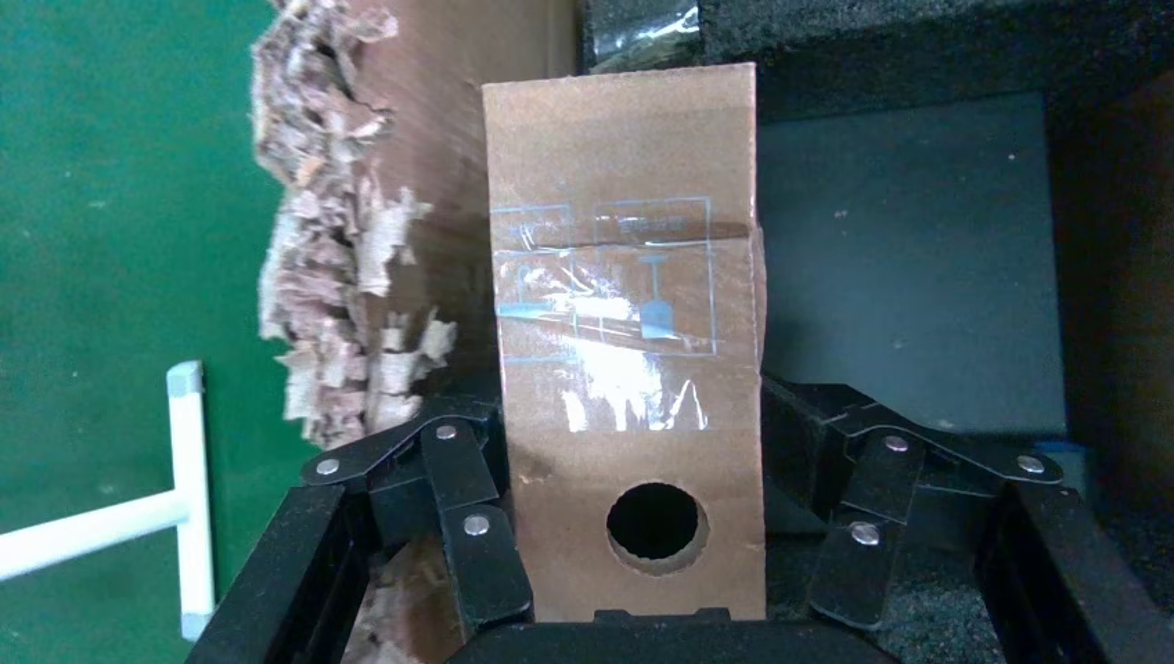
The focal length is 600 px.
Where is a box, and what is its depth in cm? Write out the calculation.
Location: (623, 277)
Endpoints: (500, 357), (762, 341)
Size in the image = √((762 - 500)² + (357 - 341)²) = 262 px
Physical size ≈ 5.6 cm
Depth = focal length × physical size / size in the image = 600 × 5.6 / 262 = 12.8 cm
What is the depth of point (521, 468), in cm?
13.1
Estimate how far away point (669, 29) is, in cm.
25.0
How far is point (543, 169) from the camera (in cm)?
12.7
